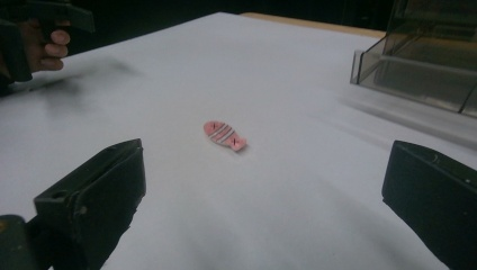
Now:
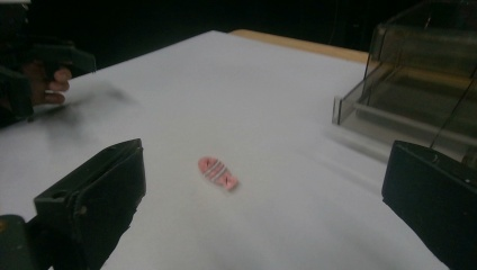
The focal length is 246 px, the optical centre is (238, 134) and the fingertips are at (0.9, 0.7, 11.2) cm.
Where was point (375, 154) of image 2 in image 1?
[396, 119]
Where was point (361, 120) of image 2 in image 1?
[385, 76]
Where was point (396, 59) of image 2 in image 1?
[421, 16]
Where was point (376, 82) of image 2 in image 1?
[397, 45]
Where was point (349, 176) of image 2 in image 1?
[368, 139]
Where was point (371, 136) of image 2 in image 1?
[396, 95]
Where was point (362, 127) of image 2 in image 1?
[385, 86]
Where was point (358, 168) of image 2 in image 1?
[378, 131]
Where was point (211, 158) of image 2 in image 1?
[217, 122]
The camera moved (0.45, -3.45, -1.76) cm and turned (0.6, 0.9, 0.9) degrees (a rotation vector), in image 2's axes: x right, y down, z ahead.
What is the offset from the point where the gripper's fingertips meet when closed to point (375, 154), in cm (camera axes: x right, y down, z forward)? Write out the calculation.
In image 1: (396, 119)
Lens distortion: small
Corrected for the turn = (396, 119) rotated by (-0.6, -0.9, -0.9) degrees = (390, 119)
Disparity in y = 119 − 154 = -35 px
Pixels from centre = 119 − 134 = -15 px
Depth = (focal length × move down − pixels from centre × move ahead) ÷ disparity = (246 × (-3.45) − (-15) × (-1.76)) ÷ (-35) = (-848.7 − 26.4) ÷ (-35) = -875.1 ÷ (-35) = 25.0 cm
Right of the camera ≈ 14.1 cm
Down from the camera ≈ 2.1 cm
Offset = (right, down, depth) − fingertips = (14.1, 2.1, 25.0) − (0.9, 0.7, 11.2) = (13.2, 1.4, 13.8) cm
Between the fingers? no
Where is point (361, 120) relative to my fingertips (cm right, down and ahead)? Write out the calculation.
In image 1: (385, 76)
Lens distortion: small
Corrected for the turn = (385, 76) rotated by (-0.6, -0.9, -0.9) degrees = (379, 77)
Disparity in y = 77 − 120 = -43 px
Pixels from centre = 77 − 134 = -57 px
Depth = (focal length × move down − pixels from centre × move ahead) ÷ disparity = (246 × (-3.45) − (-57) × (-1.76)) ÷ (-43) = (-848.7 − 100.32) ÷ (-43) = -949.02 ÷ (-43) = 22.1 cm
Right of the camera ≈ 11.2 cm
Down from the camera ≈ -1.2 cm
Offset = (right, down, depth) − fingertips = (11.2, -1.2, 22.1) − (0.9, 0.7, 11.2) = (10.3, -1.9, 10.9) cm
Between the fingers? no
